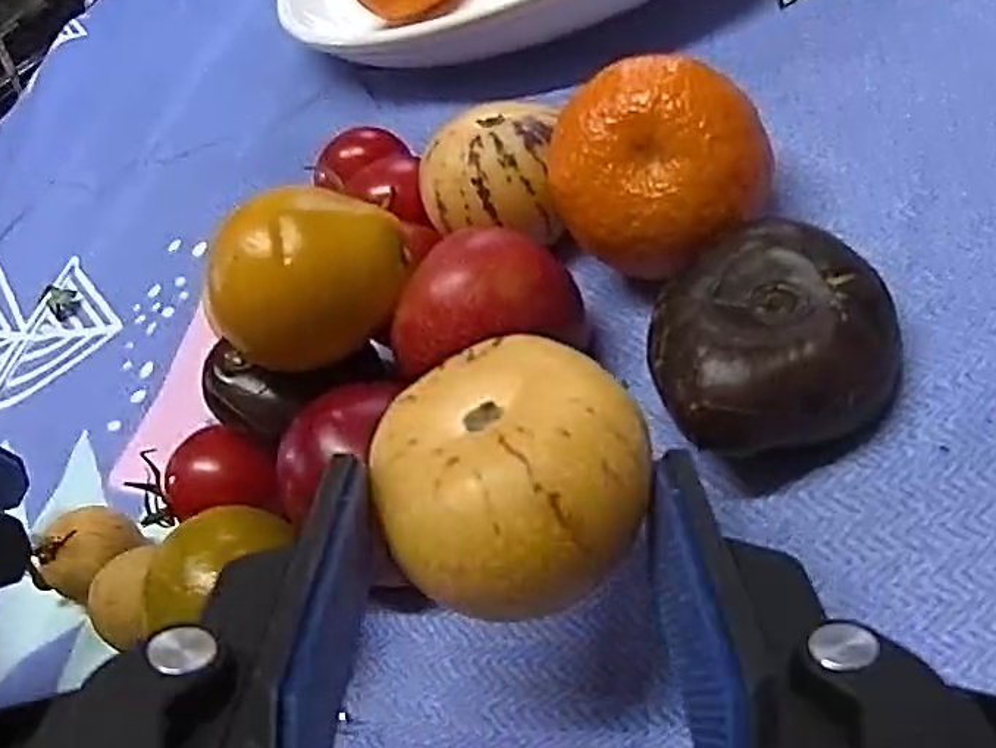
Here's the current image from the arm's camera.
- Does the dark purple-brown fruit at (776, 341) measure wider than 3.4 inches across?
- nope
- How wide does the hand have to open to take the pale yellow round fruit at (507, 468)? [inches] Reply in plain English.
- Width-wise, the pale yellow round fruit at (507, 468) comes in at 1.4 inches.
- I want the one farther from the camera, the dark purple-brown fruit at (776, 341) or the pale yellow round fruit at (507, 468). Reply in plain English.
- Comparing the pale yellow round fruit at (507, 468) and the dark purple-brown fruit at (776, 341), the more distant object is the dark purple-brown fruit.
